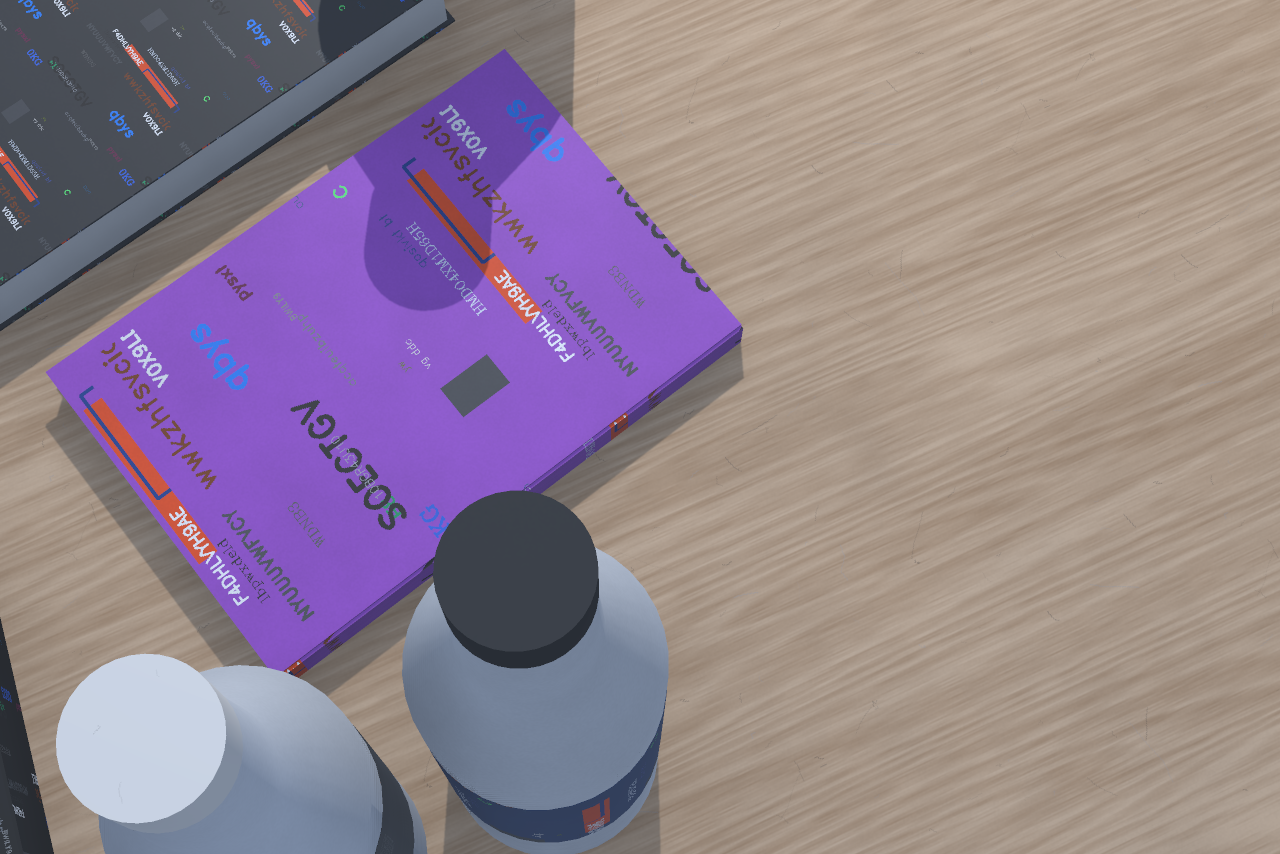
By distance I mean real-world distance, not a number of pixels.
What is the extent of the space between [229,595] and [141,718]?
0.754 ft

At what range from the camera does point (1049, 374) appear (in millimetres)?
630

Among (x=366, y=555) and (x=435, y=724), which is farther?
(x=366, y=555)

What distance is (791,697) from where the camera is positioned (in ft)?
1.968

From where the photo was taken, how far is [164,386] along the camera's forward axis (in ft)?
2.005

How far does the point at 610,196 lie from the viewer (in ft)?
2.068

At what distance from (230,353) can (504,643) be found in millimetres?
271

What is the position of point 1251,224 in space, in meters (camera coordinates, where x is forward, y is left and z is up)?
(0.645, -0.191, 0.063)

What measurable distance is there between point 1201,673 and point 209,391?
0.996ft

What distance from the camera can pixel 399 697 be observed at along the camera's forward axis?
599mm

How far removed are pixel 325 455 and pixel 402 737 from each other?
0.280 feet

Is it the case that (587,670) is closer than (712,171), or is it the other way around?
(587,670)

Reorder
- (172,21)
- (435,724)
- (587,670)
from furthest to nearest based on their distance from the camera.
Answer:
(172,21), (435,724), (587,670)

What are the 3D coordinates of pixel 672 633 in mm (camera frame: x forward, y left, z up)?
(605, -10, -61)

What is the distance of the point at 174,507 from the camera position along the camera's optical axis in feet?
1.970

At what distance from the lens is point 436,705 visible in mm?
443

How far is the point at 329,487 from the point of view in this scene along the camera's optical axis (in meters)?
0.603
